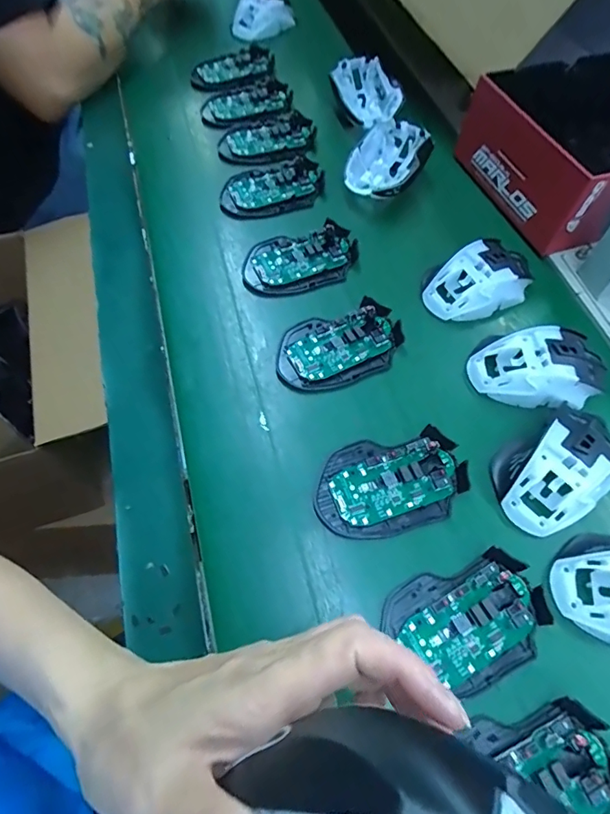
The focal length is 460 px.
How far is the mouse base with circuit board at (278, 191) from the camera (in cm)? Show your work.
Edges: (220, 204), (324, 176)
Physical span ≈ 11.8 cm
Span in pixels = √((324 - 220)² + (204 - 176)²) = 108 px
Depth = focal length · physical span / span in pixels = 460 · 11.8 / 108 = 50.3 cm
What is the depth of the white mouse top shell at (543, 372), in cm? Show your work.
Edges: (465, 367), (605, 368)
Physical span ≈ 12.0 cm
Span in pixels = √((605 - 465)² + (368 - 367)²) = 140 px
Depth = focal length · physical span / span in pixels = 460 · 12.0 / 140 = 39.4 cm
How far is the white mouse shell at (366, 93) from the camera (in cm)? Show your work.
Edges: (349, 58), (384, 122)
Physical span ≈ 8.9 cm
Span in pixels = √((384 - 349)² + (122 - 58)²) = 73 px
Depth = focal length · physical span / span in pixels = 460 · 8.9 / 73 = 56.1 cm
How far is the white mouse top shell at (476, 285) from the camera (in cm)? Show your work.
Edges: (426, 280), (532, 280)
Physical span ≈ 10.1 cm
Span in pixels = 532 - 426 = 106 px
Depth = focal length · physical span / span in pixels = 460 · 10.1 / 106 = 43.8 cm
